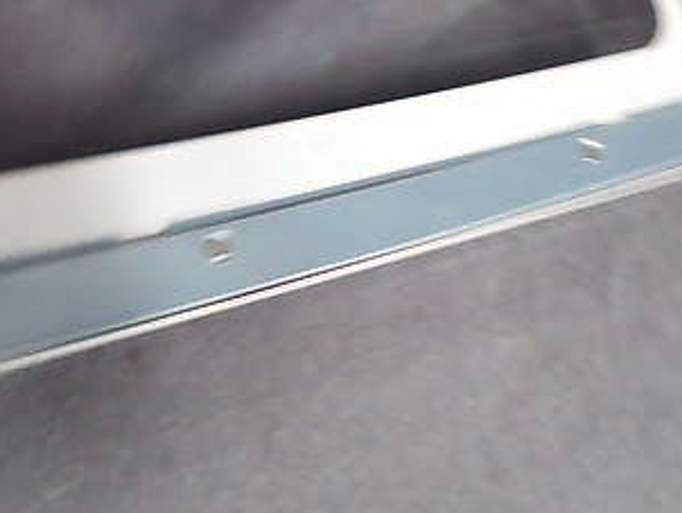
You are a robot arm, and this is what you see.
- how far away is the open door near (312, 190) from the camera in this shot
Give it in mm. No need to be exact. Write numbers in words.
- two hundred sixty-two millimetres
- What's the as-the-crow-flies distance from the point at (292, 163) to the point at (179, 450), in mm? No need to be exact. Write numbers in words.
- eighty-two millimetres
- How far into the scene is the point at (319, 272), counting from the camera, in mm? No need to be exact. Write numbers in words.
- two hundred fifty-six millimetres
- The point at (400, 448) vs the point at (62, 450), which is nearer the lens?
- the point at (62, 450)
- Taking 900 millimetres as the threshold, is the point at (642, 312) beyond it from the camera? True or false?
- false
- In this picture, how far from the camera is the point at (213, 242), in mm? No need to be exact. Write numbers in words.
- two hundred forty-six millimetres
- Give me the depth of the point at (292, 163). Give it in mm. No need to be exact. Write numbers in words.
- two hundred sixty-one millimetres
